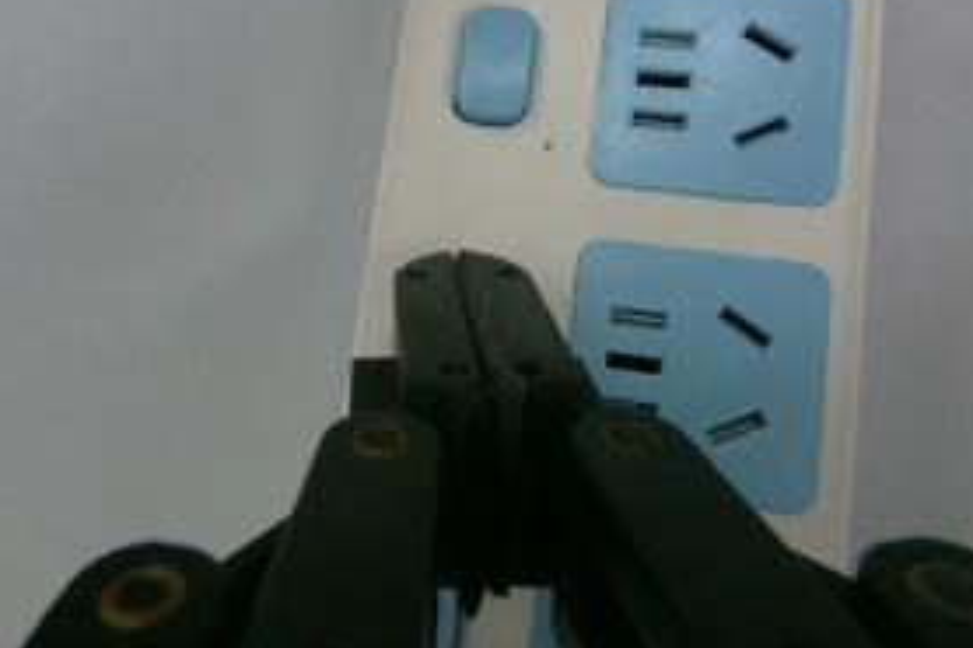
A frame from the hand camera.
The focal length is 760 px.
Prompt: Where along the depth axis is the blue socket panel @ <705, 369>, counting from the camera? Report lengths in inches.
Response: Its depth is about 4.1in.

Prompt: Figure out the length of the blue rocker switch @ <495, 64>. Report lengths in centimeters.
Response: Best guess, 1.9cm.

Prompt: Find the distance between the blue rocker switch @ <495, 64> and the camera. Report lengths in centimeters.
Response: Maybe 11.6cm.

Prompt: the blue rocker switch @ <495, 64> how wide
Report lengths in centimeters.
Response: I'd say 1.2cm.

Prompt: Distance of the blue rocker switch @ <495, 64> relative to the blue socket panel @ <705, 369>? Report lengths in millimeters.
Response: Approximately 54mm.

